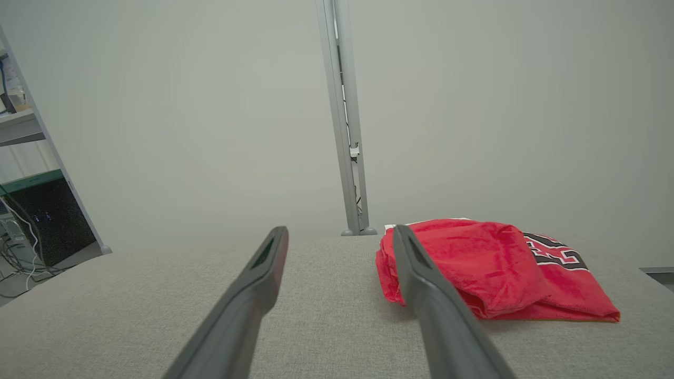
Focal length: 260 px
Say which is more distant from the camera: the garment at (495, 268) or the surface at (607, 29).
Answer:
The surface at (607, 29) is the farther one.
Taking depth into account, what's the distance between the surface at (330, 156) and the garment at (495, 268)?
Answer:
537 millimetres or so.
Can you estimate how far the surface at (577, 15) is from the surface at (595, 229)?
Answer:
Around 550 millimetres, point to point.
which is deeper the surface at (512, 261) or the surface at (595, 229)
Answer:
The surface at (595, 229) is farther.
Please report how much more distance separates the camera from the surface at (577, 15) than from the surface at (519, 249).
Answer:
270 millimetres farther.
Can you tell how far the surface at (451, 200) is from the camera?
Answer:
Somewhere near 732 millimetres.
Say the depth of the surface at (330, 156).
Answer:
Close to 736 millimetres.
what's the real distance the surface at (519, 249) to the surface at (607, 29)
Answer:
About 642 millimetres.
